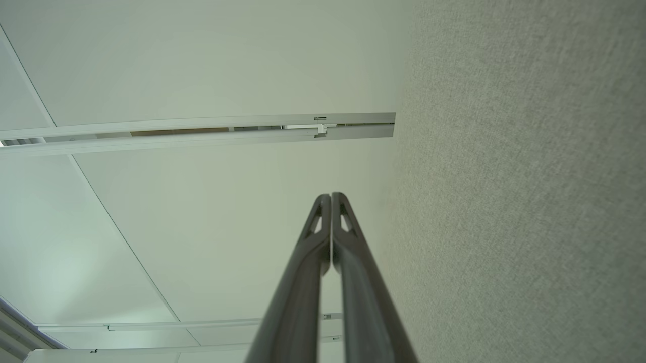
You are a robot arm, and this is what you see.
The spot at (258, 179) appears at a camera distance of 0.809 meters.
The spot at (68, 23) is at a depth of 0.567 meters.
Checking the spot at (62, 280) against the spot at (222, 146), the farther from the camera turns out to be the spot at (62, 280).
Between the spot at (466, 289) and the spot at (122, 113), the one closer to the camera is the spot at (466, 289).
From the lens, the spot at (41, 132) is about 0.678 meters away.
Going straight from the spot at (62, 280) to the spot at (222, 146) covers 0.958 meters.
